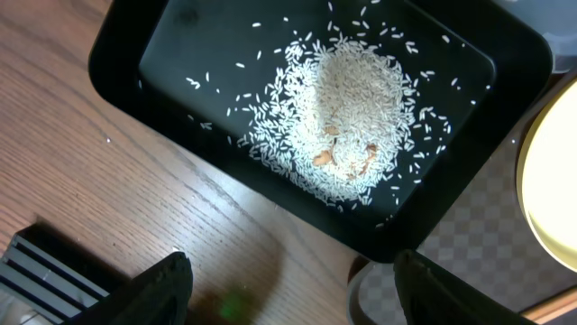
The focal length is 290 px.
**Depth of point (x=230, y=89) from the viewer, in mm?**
236 millimetres

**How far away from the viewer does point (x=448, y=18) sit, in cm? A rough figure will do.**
21 centimetres

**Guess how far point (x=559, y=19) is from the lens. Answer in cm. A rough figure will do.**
21 centimetres

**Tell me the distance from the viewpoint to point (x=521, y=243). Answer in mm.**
253 millimetres

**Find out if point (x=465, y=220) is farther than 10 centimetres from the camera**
Yes

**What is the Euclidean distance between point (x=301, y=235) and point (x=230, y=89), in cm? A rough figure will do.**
14 centimetres

